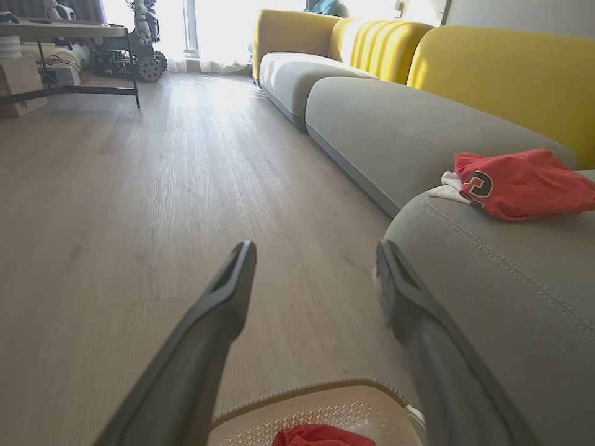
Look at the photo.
Verify: the spot at pixel <62, 417> has smaller depth from the camera than the spot at pixel <225, 174>.
[A] Yes
[B] No
Answer: [A]
What's the depth of the basket at <314, 405> in this frame?
[A] 0.431 metres
[B] 0.260 metres
Answer: [A]
Give me the range from the camera to the spot at pixel <576, 189>.
[A] 0.847 metres
[B] 0.407 metres
Answer: [B]
Which one's nearer, the spot at pixel <289, 249> or the spot at pixel <211, 154>?
[A] the spot at pixel <211, 154>
[B] the spot at pixel <289, 249>
Answer: [B]
Estimate how far from the lens the spot at pixel <142, 80> is.
[A] 2.778 metres
[B] 1.816 metres
[C] 4.249 metres
[D] 6.500 metres
Answer: [A]
